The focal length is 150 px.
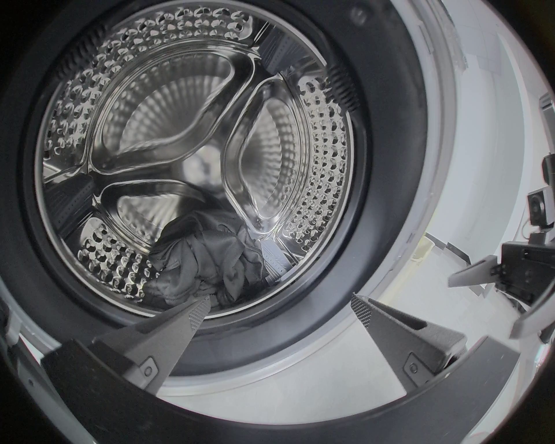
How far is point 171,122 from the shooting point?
0.20m

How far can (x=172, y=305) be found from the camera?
16.0 cm

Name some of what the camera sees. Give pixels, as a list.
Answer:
- dark gasket (387, 144)
- drum (191, 144)

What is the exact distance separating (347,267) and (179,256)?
222mm

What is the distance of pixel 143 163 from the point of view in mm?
216

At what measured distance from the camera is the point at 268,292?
0.20 meters

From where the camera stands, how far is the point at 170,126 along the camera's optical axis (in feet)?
0.66

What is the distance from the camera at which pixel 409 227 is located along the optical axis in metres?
0.10

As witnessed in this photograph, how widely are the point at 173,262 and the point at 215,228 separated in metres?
0.08

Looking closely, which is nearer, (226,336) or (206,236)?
(226,336)

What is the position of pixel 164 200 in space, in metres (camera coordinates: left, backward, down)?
(0.235, -0.270, -0.044)

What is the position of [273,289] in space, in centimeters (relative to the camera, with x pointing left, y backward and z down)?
(0.5, -20.4, 9.7)

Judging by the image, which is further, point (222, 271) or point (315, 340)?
point (222, 271)

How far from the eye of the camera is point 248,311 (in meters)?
0.18

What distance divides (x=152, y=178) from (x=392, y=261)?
39.3cm

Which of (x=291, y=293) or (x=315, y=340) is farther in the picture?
(x=291, y=293)

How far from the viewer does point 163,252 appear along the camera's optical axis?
0.20 m

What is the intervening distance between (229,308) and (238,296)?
0.02m
